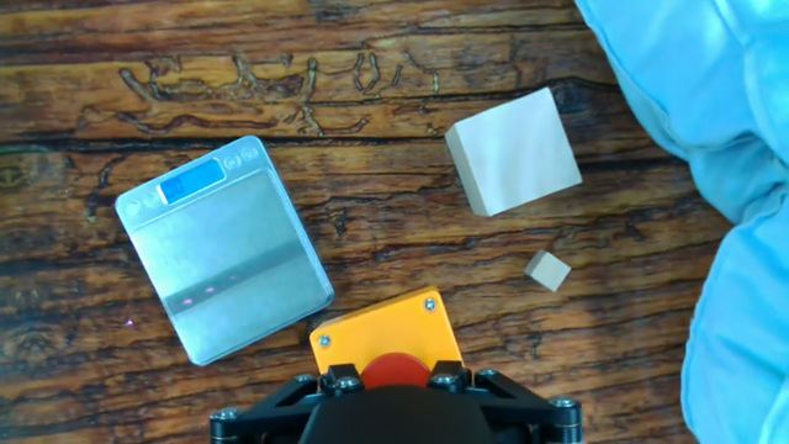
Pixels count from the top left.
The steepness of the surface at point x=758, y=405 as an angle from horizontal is 76°.
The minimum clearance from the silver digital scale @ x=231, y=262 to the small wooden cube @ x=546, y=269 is 13 centimeters.
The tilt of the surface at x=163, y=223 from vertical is 89°.
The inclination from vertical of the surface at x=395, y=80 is 90°.
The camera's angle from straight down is 2°.
